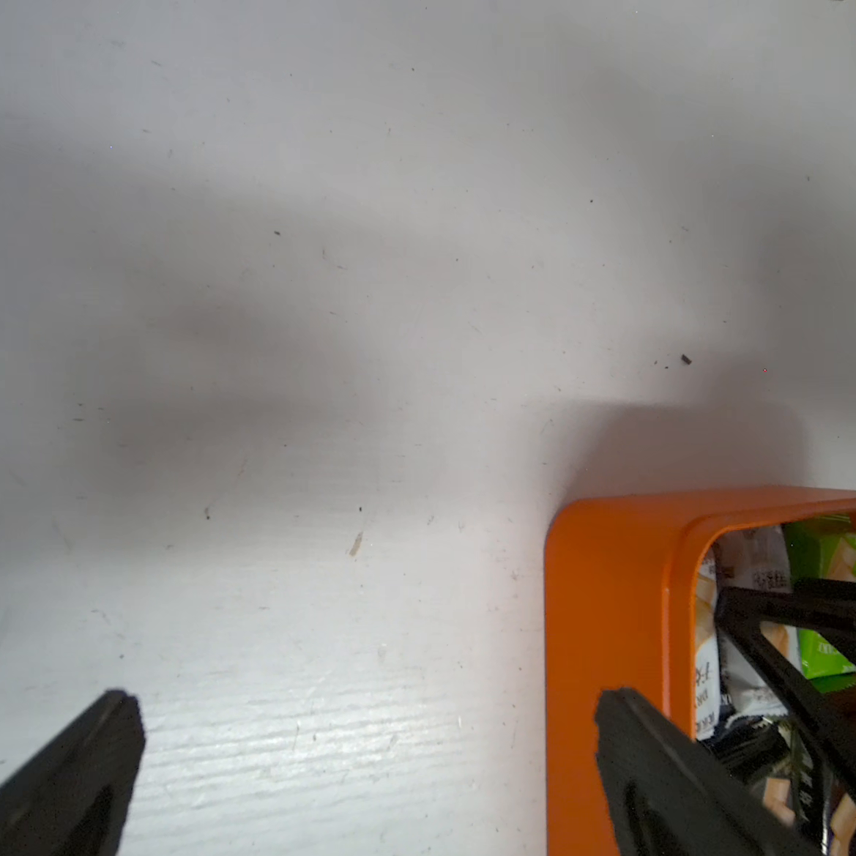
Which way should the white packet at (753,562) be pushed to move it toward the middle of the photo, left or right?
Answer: Left.
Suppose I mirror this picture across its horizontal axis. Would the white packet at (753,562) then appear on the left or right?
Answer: Right.
